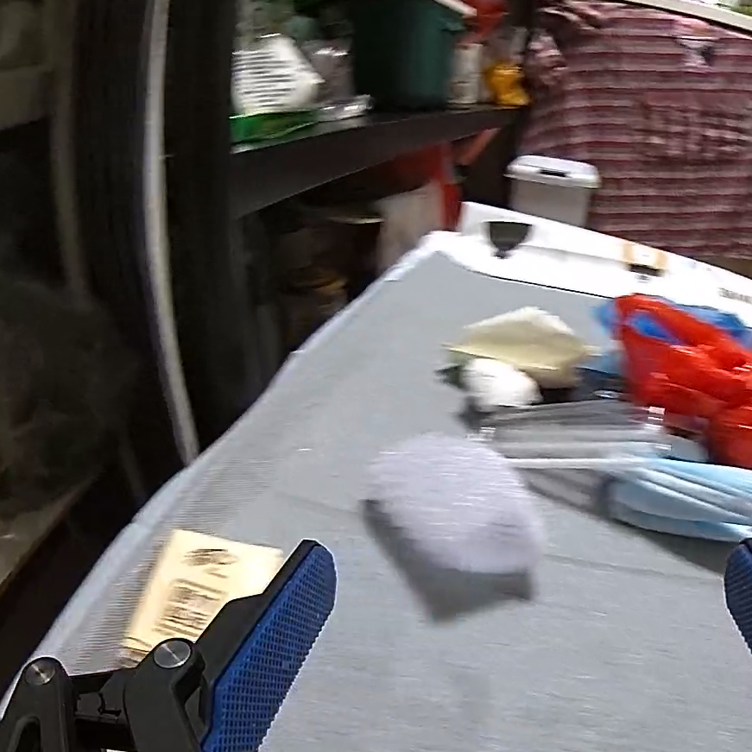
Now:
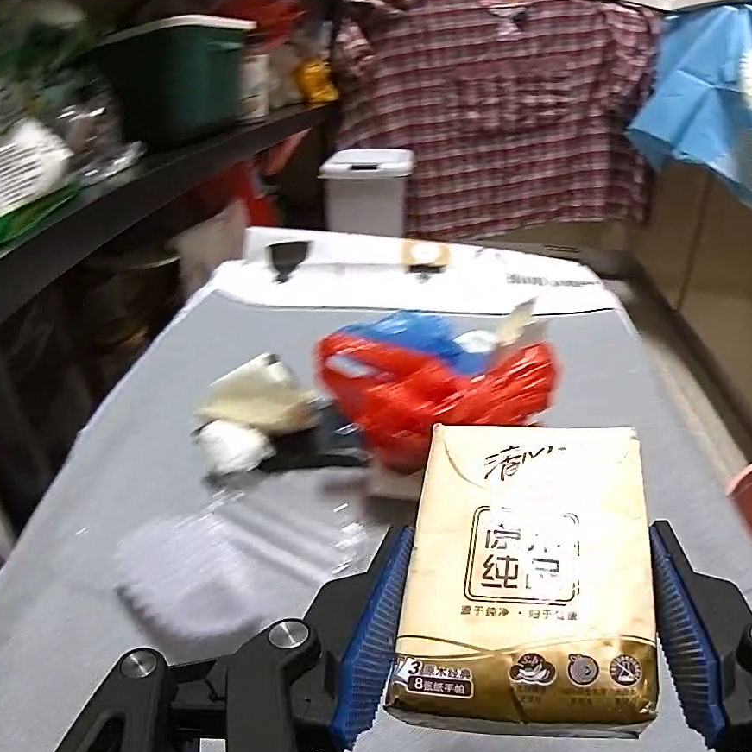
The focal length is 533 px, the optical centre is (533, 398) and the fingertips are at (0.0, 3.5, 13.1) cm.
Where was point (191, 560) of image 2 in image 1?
[483, 484]
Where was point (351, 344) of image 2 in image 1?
[648, 306]
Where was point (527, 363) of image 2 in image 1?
out of view
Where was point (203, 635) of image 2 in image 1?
[477, 569]
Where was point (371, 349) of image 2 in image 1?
[672, 313]
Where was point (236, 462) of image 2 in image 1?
[509, 399]
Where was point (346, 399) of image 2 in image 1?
[636, 356]
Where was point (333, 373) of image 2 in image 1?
[628, 329]
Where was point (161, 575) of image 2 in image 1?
[447, 494]
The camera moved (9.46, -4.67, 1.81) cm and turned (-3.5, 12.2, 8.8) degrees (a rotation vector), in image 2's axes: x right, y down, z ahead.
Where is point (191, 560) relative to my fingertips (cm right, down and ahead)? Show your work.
Same point in image 1: (483, 484)
Lens distortion: too large to triangulate
Estimated depth ~ 20.2 cm
Right of the camera ~ -15.9 cm
Down from the camera ~ 7.5 cm
Offset = (right, down, depth) - fingertips = (-15.9, 7.5, 20.2) - (0.0, 3.5, 13.1) = (-15.9, 4.0, 7.1) cm
If I closed now, would that point be between the fingertips? no
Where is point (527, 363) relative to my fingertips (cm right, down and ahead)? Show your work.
Same point in image 1: out of view, so can't triangulate
Estimated depth ~ 31.6 cm
Right of the camera = (x - centre x) * depth / focal length = (527 - 533) * 31.6 / 533 = -0.4 cm
Down from the camera = (y - centre y) * depth / focal length = (363 - 398) * 31.6 / 533 = -2.1 cm
Offset = (right, down, depth) - fingertips = (-0.4, -2.1, 31.6) - (0.0, 3.5, 13.1) = (-0.4, -5.6, 18.5) cm
If I closed now, would that point be between the fingertips? no
